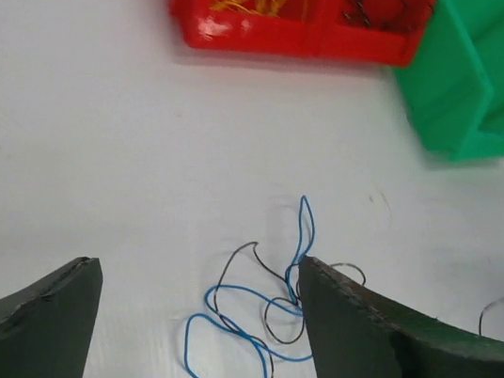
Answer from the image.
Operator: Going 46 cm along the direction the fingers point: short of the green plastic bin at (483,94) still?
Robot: No
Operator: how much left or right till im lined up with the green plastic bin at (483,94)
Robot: Right: 25.0 cm
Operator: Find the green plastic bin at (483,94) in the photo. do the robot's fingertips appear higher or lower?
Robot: Lower
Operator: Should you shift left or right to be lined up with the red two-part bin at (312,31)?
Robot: Right
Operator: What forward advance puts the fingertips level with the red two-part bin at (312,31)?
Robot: 26.6 cm
